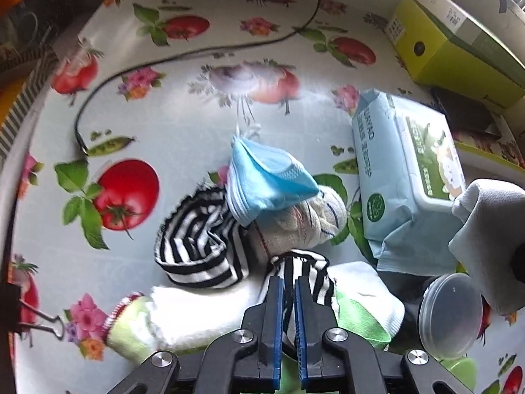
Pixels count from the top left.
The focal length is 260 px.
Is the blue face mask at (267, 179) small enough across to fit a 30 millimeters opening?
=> No.
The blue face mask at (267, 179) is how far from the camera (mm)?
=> 162
